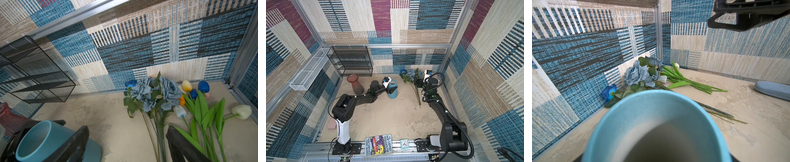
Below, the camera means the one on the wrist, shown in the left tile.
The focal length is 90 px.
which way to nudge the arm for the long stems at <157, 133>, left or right right
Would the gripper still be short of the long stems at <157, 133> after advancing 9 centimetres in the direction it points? yes
